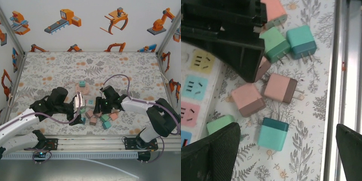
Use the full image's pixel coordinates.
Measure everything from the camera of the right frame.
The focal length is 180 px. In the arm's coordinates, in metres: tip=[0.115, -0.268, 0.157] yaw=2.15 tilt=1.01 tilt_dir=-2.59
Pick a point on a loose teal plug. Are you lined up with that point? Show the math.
Loose teal plug: at (273, 133)
Where the gripper would land if lowered vertically: (284, 127)
Gap right in the picture ~ -0.018 m
Gap up in the picture ~ -0.009 m
Picture right, in the arm's axes = (cos(yaw), sin(yaw)) = (cos(2.15), sin(2.15)) = (-0.547, 0.837)
Picture up, in the arm's axes = (-sin(yaw), cos(yaw)) = (-0.837, -0.547)
Move = gap right * picture right + gap up * picture up = -0.018 * (-0.547, 0.837) + (-0.009) * (-0.837, -0.547) = (0.017, -0.010) m
Goal = tip + move = (0.115, -0.268) + (0.017, -0.010) = (0.132, -0.278) m
Length of the move = sqrt(0.017**2 + (-0.010)**2) = 0.01972 m
Lined up (within 0.02 m)? 0.01972 < 0.02, so yes
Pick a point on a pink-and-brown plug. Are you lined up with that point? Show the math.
Pink-and-brown plug: at (280, 88)
Where the gripper would land if lowered vertically: (284, 127)
Gap right in the picture ~ -0.007 m
Gap up in the picture ~ 0.062 m
Picture right, in the arm's axes = (cos(yaw), sin(yaw)) = (cos(2.15), sin(2.15)) = (-0.547, 0.837)
Picture up, in the arm's axes = (-sin(yaw), cos(yaw)) = (-0.837, -0.547)
Move = gap right * picture right + gap up * picture up = -0.007 * (-0.547, 0.837) + 0.062 * (-0.837, -0.547) = (-0.048, -0.040) m
Goal = tip + move = (0.115, -0.268) + (-0.048, -0.040) = (0.067, -0.308) m
Length of the move = sqrt((-0.048)**2 + (-0.040)**2) = 0.062 m
Lined up (within 0.02 m)? 0.062 >= 0.02, so no
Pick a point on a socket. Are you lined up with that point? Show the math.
Socket: at (190, 88)
Where the gripper would land if lowered vertically: (284, 127)
Gap right in the picture ~ -0.144 m
Gap up in the picture ~ 0.059 m
Picture right, in the arm's axes = (cos(yaw), sin(yaw)) = (cos(2.15), sin(2.15)) = (-0.547, 0.837)
Picture up, in the arm's axes = (-sin(yaw), cos(yaw)) = (-0.837, -0.547)
Move = gap right * picture right + gap up * picture up = -0.144 * (-0.547, 0.837) + 0.059 * (-0.837, -0.547) = (0.029, -0.153) m
Goal = tip + move = (0.115, -0.268) + (0.029, -0.153) = (0.144, -0.421) m
Length of the move = sqrt(0.029**2 + (-0.153)**2) = 0.156 m
Lined up (within 0.02 m)? 0.156 >= 0.02, so no
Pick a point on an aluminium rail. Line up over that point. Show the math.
Aluminium rail: at (350, 86)
Where the gripper would land if lowered vertically: (284, 127)
Gap right in the picture ~ 0.118 m
Gap up in the picture ~ 0.074 m
Picture right, in the arm's axes = (cos(yaw), sin(yaw)) = (cos(2.15), sin(2.15)) = (-0.547, 0.837)
Picture up, in the arm's axes = (-sin(yaw), cos(yaw)) = (-0.837, -0.547)
Move = gap right * picture right + gap up * picture up = 0.118 * (-0.547, 0.837) + 0.074 * (-0.837, -0.547) = (-0.126, 0.058) m
Goal = tip + move = (0.115, -0.268) + (-0.126, 0.058) = (-0.011, -0.210) m
Length of the move = sqrt((-0.126)**2 + 0.058**2) = 0.139 m
Lined up to begin with (within 0.02 m)? 0.139 >= 0.02, so no
